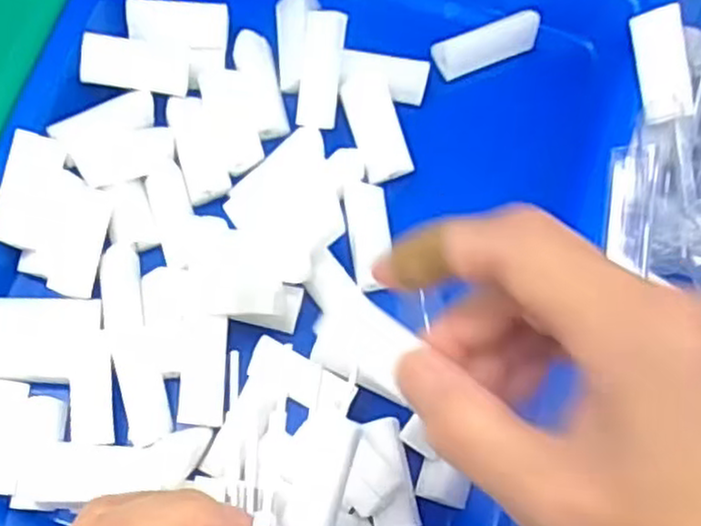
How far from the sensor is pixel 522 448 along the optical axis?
0.582ft

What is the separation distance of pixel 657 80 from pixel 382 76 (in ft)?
0.377

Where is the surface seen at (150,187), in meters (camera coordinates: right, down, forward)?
(-0.090, -0.032, 0.323)

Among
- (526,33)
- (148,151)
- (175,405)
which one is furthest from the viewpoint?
(526,33)

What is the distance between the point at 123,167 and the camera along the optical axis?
317 millimetres

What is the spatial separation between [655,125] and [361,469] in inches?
7.60

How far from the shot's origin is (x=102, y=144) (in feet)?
1.034

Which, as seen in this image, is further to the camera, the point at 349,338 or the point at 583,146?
the point at 583,146

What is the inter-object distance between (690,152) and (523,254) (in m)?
0.180

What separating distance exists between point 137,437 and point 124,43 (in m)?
0.174

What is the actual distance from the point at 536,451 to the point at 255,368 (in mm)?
145

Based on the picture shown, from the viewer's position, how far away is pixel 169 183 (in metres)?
0.325

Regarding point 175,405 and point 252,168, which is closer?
point 175,405

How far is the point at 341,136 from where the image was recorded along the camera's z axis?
13.51 inches

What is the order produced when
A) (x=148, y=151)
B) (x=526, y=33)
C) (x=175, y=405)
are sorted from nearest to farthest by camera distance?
1. (x=175, y=405)
2. (x=148, y=151)
3. (x=526, y=33)

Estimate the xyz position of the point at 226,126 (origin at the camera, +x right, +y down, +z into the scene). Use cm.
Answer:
(-5.7, -5.8, 33.0)

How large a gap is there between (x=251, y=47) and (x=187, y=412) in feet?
0.553

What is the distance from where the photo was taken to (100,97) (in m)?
0.324

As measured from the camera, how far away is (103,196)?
1.012 feet

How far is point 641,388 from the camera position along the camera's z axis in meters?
0.164

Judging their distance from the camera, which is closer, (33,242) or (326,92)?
(33,242)

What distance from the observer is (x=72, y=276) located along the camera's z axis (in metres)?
0.297

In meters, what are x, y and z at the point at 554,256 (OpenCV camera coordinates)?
(0.048, 0.000, 0.180)
